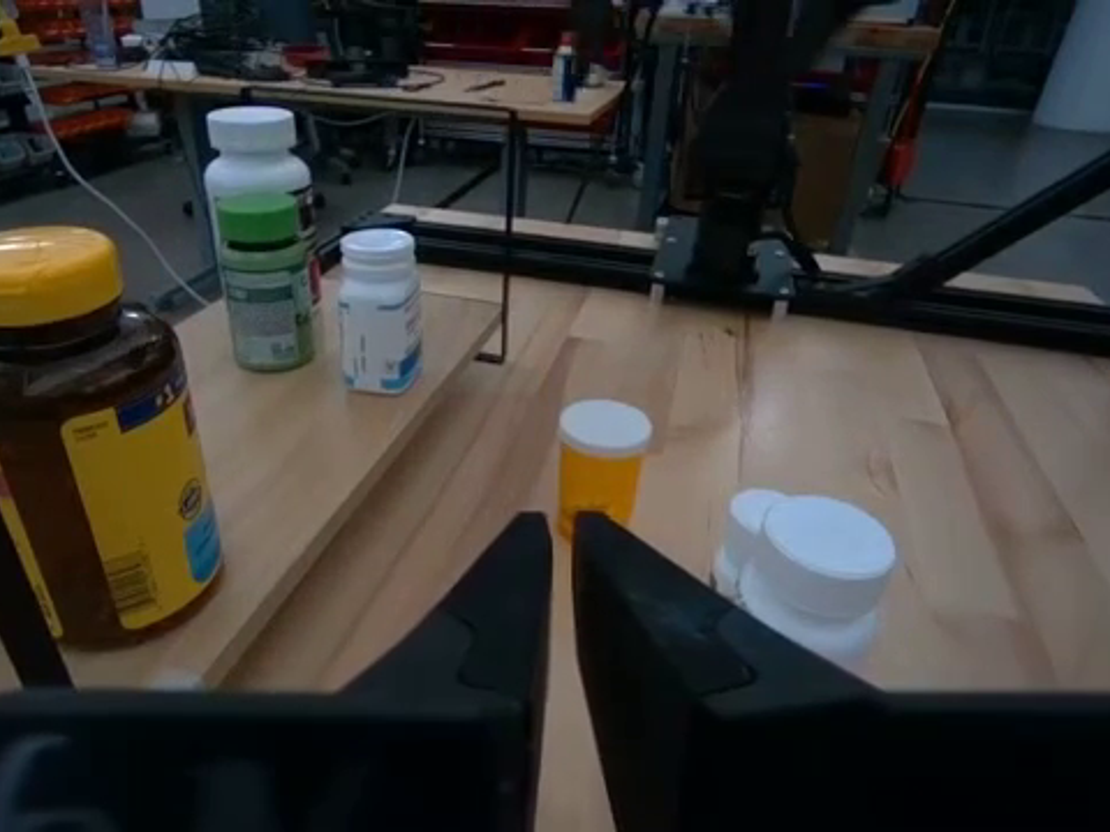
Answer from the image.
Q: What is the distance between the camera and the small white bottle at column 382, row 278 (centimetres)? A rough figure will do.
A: 40
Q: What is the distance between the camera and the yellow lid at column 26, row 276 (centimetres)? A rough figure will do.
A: 21
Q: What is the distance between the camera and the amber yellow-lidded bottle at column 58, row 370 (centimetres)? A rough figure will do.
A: 22
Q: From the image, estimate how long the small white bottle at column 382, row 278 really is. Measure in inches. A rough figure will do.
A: 3
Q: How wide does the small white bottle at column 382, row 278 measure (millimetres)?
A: 44
